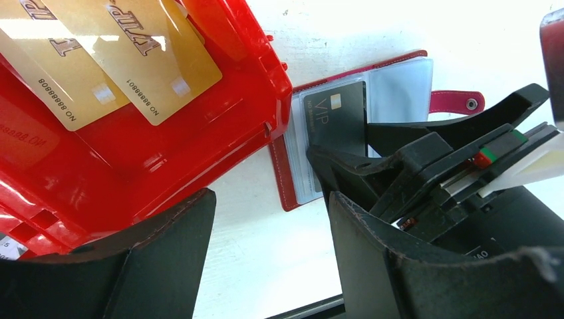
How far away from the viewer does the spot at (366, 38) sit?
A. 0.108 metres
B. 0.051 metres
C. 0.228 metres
C.
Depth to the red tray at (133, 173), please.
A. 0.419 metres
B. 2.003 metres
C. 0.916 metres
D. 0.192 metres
D.
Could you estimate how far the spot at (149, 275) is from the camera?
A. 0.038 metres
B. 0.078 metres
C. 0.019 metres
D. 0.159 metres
B.
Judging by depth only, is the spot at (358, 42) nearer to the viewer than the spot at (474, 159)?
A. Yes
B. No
B.
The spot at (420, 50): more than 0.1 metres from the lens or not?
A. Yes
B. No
A.
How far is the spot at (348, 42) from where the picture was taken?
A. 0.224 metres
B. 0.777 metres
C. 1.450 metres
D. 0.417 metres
A.
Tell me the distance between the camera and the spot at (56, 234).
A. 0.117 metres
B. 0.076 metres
A.
